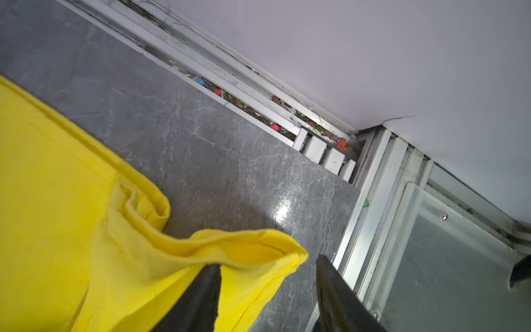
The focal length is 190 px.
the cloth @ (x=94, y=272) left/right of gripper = left
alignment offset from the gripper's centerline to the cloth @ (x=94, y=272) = 14.1 cm left and 5.6 cm down
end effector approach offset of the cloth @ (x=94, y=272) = 3.5 cm
